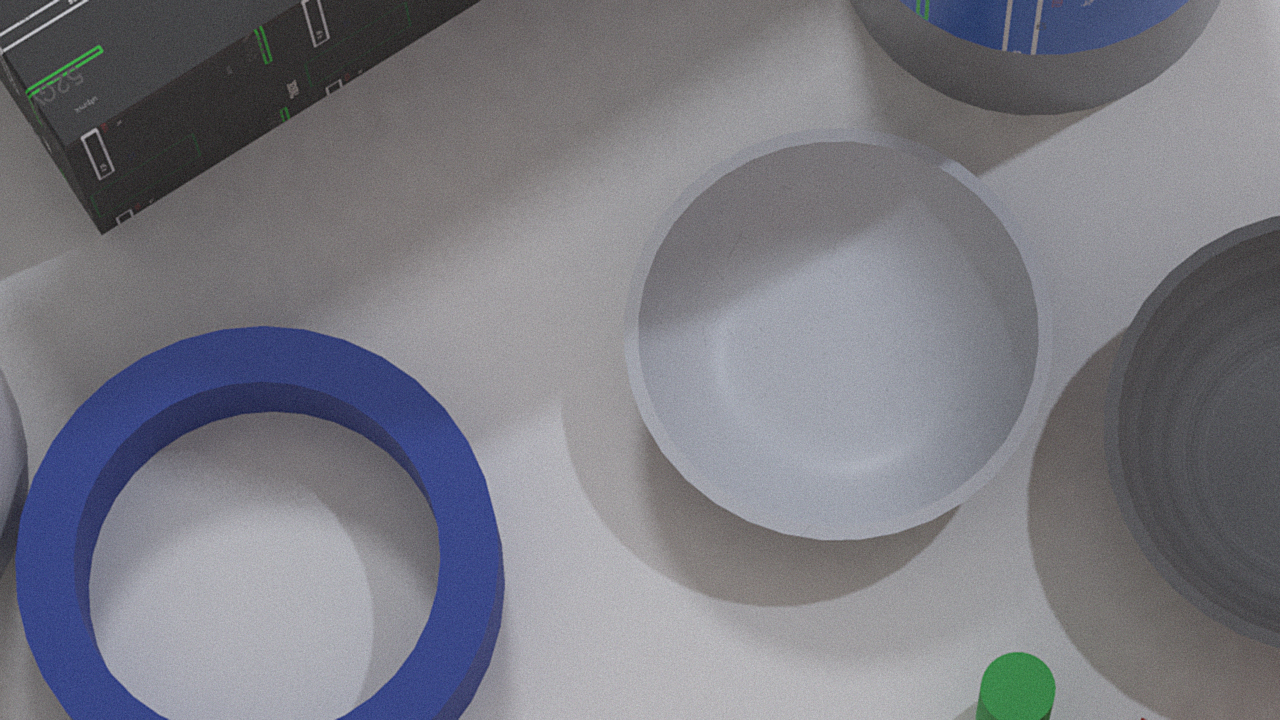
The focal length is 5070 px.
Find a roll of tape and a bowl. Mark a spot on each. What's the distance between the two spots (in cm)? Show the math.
Roll of tape: pixel (228, 389), depth: about 106.2 cm
Bowl: pixel (838, 334), depth: about 107.9 cm
Gap in the image plane: about 12.9 cm
Depth gap = 107.9 - 106.2 = 1.7 cm
Straight-line distance = sqrt(gap in the image plane^2 + depth gap^2) = sqrt(12.9^2 + 1.7^2) = 13.0 cm
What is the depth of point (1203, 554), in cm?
105.6
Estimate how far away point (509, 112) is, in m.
1.099
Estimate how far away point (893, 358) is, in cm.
107.7
